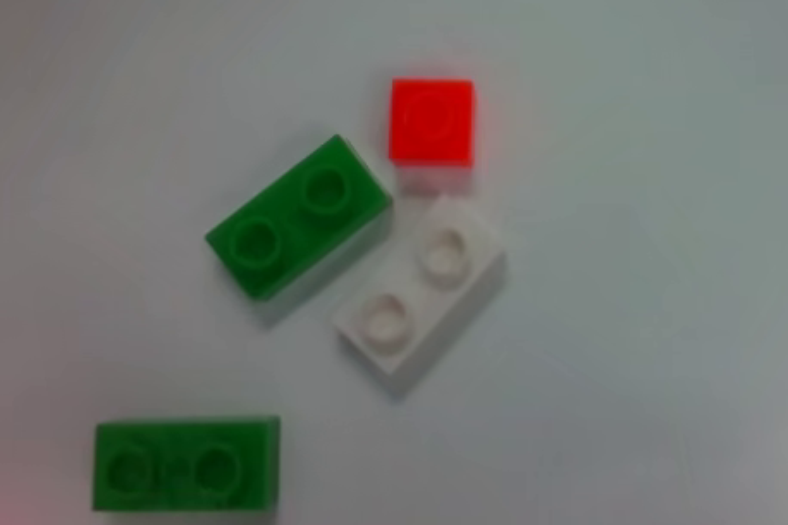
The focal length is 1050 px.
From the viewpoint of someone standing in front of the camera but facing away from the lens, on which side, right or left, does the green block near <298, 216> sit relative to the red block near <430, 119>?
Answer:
left
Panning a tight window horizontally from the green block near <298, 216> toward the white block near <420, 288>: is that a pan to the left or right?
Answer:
right
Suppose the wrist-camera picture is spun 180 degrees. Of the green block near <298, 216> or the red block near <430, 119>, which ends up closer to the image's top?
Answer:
the green block
